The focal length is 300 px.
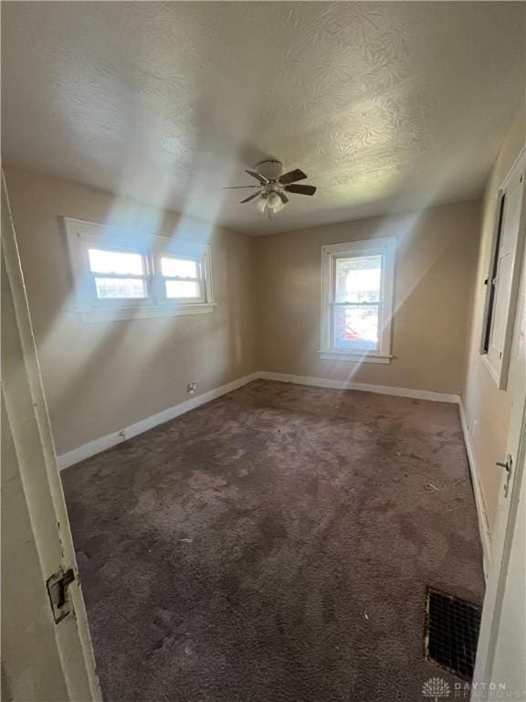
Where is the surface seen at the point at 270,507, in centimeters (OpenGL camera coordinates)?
(5, -109, -206)

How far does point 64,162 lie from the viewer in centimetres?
223

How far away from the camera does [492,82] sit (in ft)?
5.07

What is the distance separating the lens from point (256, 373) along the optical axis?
532 cm

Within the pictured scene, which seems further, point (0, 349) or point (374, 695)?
point (374, 695)

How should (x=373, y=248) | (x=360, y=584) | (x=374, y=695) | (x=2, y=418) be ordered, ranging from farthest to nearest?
(x=373, y=248), (x=360, y=584), (x=374, y=695), (x=2, y=418)

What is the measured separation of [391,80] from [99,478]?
3.31 meters

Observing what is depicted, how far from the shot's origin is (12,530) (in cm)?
41

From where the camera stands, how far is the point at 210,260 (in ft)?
13.5

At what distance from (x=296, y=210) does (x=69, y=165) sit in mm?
2336

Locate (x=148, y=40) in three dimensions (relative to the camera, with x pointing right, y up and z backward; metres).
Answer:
(-0.49, 1.32, -1.26)

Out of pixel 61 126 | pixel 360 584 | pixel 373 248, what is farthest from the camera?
pixel 373 248

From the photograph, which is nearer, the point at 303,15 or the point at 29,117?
the point at 303,15

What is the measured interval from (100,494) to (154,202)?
2.83m

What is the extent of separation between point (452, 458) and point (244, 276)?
3.68 meters

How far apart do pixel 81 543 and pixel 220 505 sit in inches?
33.9

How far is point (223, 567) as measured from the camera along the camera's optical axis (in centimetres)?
161

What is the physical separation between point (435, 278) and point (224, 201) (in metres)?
2.76

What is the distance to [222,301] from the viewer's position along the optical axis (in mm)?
4414

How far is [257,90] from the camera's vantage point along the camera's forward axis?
5.10ft

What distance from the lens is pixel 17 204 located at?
7.57ft

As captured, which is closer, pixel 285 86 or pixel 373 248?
pixel 285 86

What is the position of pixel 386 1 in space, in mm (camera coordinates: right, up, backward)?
(467, 1318, -1118)
